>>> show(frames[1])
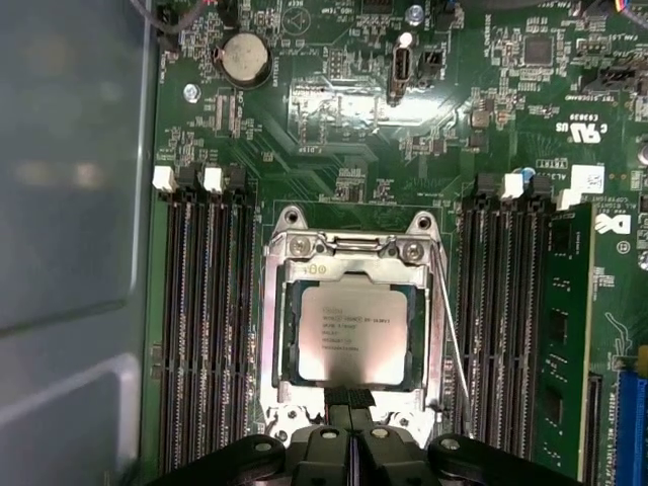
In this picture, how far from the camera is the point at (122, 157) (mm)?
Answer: Depth: 157 millimeters.
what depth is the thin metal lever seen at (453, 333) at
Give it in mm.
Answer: 166 millimeters, roughly.
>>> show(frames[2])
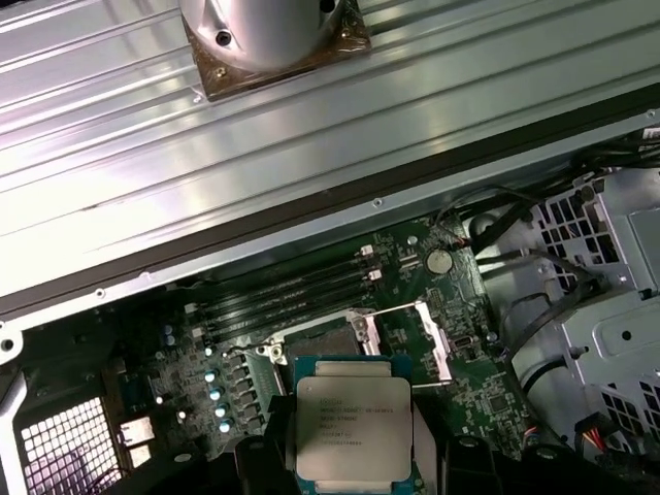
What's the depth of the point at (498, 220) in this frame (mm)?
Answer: I'd say 348 millimeters.
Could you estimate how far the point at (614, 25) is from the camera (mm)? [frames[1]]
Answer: The point at (614, 25) sits about 164 millimeters away.
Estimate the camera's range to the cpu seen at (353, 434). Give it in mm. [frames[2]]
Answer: About 147 millimeters.
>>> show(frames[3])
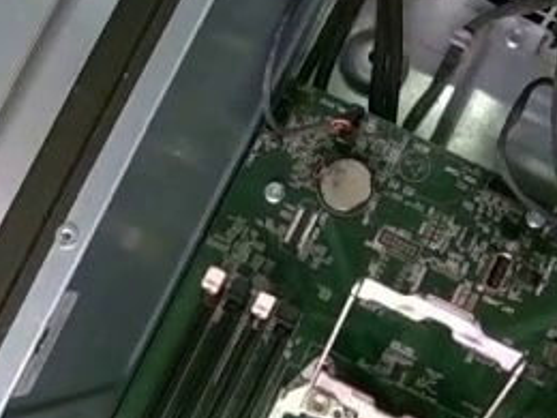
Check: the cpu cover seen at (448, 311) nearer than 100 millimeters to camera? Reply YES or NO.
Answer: NO
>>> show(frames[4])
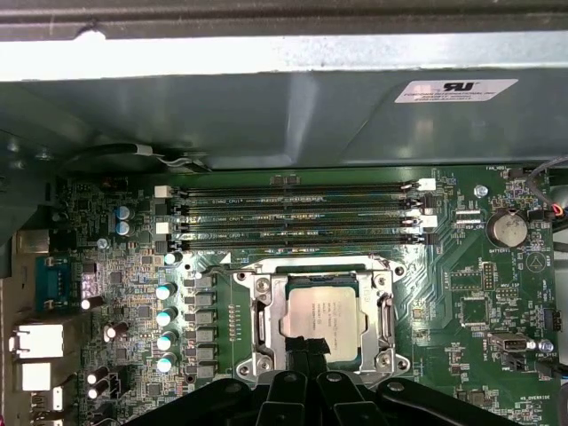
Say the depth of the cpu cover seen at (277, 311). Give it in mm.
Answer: Roughly 201 millimeters.
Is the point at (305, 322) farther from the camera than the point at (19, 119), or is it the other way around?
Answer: The point at (305, 322) is the farther one.
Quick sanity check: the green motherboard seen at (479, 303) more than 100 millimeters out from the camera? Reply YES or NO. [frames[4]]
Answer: YES
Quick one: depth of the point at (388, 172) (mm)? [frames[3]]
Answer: The depth is 327 millimeters.
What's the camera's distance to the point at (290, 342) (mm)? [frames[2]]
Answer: The camera is 332 millimeters from the point at (290, 342).
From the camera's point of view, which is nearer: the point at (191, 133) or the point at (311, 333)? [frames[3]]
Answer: The point at (191, 133), by the look of it.
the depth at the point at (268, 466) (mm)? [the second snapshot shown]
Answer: 94 millimeters from the camera.
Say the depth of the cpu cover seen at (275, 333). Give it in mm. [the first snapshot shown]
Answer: Close to 170 millimeters.
